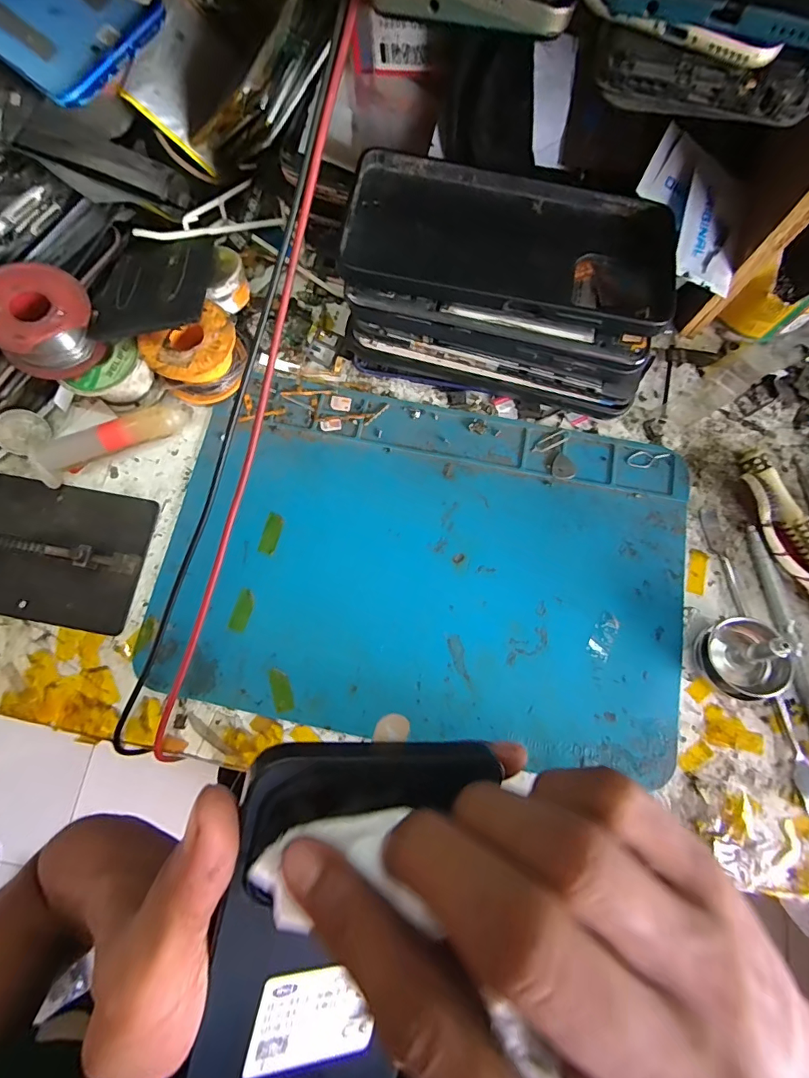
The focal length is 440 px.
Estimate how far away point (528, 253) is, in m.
0.218
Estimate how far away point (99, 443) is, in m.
0.257
